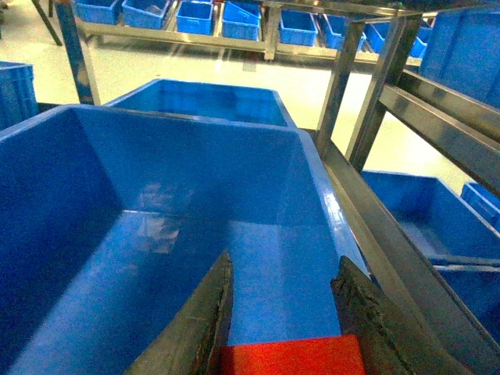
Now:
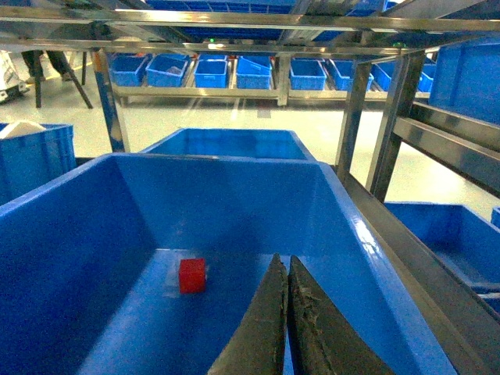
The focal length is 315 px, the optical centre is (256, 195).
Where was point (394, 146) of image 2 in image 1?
[379, 115]
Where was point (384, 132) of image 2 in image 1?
[370, 99]
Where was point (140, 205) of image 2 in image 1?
[104, 163]
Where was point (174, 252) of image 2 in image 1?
[142, 215]
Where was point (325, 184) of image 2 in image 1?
[302, 156]
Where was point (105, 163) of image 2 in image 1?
[63, 116]
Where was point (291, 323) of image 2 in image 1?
on the gripper
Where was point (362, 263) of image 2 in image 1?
[330, 249]
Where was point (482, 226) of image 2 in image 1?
[452, 200]
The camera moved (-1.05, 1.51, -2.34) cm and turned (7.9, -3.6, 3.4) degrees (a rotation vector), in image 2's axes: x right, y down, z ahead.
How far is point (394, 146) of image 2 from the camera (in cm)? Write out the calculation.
Same point in image 1: (379, 115)
Lens distortion: small
With the camera's turn undone = (379, 115) rotated by (-7.9, 3.6, -3.4) degrees = (395, 151)
Disparity in y = 151 - 146 = 5 px, too small to triangulate
Depth ~ 84.5 cm
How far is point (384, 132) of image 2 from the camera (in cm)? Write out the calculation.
Same point in image 1: (370, 99)
Lens distortion: small
With the camera's turn undone = (370, 99) rotated by (-7.9, 3.6, -3.4) degrees = (384, 136)
Disparity in y = 136 - 132 = 4 px, too small to triangulate
Depth ~ 84.7 cm
